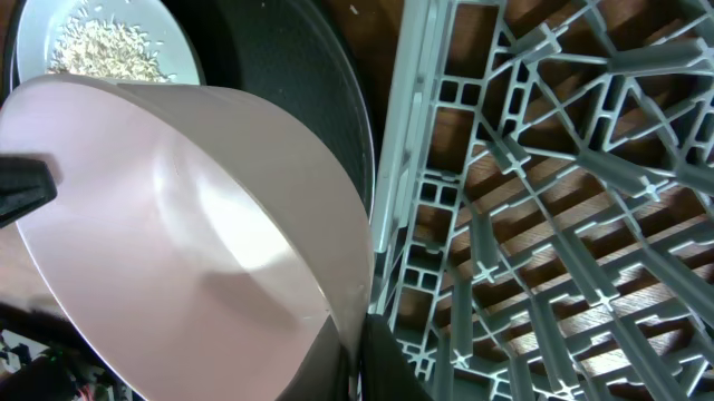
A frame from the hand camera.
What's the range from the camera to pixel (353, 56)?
Roughly 9.7 in.

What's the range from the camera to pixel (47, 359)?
Roughly 16.0 in.

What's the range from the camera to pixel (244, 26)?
Roughly 10.5 in.

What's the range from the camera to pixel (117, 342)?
Roughly 5.4 in.

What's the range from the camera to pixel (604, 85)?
Roughly 8.0 in.

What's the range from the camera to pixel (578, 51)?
Roughly 8.2 in.

